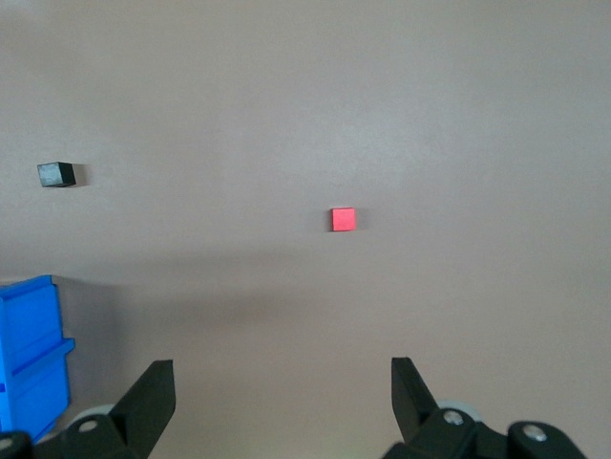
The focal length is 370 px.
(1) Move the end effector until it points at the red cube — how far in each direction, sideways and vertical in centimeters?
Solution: 7.4 to the right, 2.9 up
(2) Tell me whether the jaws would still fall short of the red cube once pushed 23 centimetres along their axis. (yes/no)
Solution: yes
